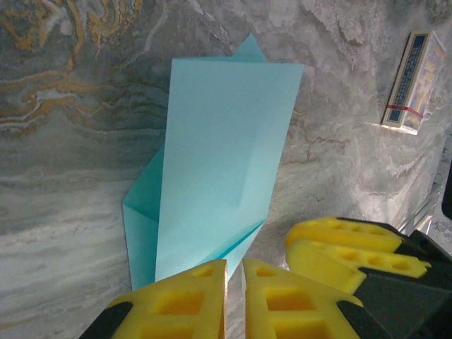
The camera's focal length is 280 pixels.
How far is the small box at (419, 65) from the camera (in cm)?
24.2
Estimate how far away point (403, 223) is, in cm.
45.9
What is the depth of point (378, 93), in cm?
25.1
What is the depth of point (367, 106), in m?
0.24
